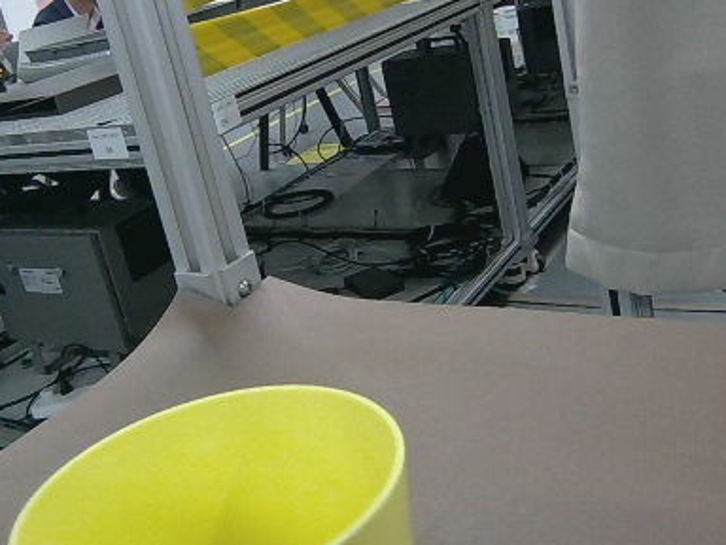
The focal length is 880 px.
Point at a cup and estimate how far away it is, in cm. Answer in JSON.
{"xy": [241, 511], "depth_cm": 20.4}
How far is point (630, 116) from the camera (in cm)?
90.8
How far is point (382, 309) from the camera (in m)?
0.431
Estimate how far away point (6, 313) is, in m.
2.200
